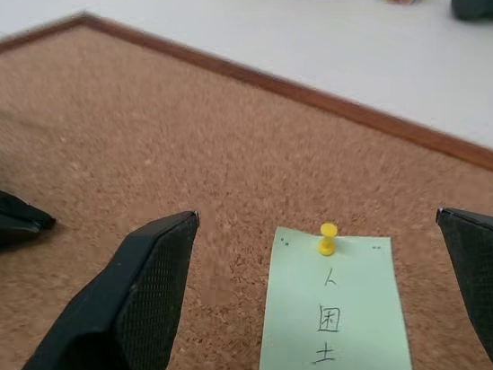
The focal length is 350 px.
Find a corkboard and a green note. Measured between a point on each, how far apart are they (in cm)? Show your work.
Corkboard: pixel (162, 154), depth: about 18.8 cm
Green note: pixel (337, 333), depth: about 12.4 cm
Difference in the image plane: about 10.9 cm
Depth difference = 18.8 - 12.4 = 6.4 cm
Straight-line distance = sqrt(difference in the image plane^2 + depth difference^2) = sqrt(10.9^2 + 6.4^2) = 12.6 cm
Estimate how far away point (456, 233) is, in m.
0.092
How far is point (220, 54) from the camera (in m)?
0.295
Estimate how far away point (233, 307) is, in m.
0.130
